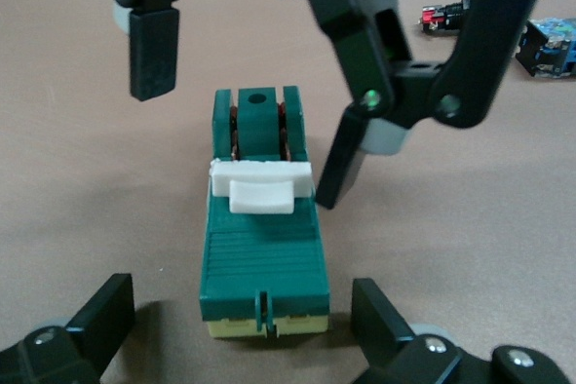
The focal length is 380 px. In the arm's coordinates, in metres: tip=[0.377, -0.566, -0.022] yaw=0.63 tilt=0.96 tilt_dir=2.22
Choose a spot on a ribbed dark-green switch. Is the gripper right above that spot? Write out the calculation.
Ribbed dark-green switch: at (262, 228)
Going straight down, the gripper lands at: (243, 297)
Error right in the picture ≈ 0.011 m
Error up in the picture ≈ 0.005 m
Picture right, in the arm's axes = (cos(yaw), sin(yaw)) = (cos(0.63), sin(0.63)) = (0.808, 0.589)
Picture up, in the arm's axes = (-sin(yaw), cos(yaw)) = (-0.589, 0.808)
Move = error right × picture right + error up × picture up = 0.011 × (0.808, 0.589) + 0.005 × (-0.589, 0.808) = (0.006, 0.011) m
Target = tip + move = (0.377, -0.566) + (0.006, 0.011) = (0.383, -0.555) m
Length of the move = √(0.006² + 0.011²) = 0.013 m
Lined up (within 0.02 m)? 0.013 < 0.02, so yes
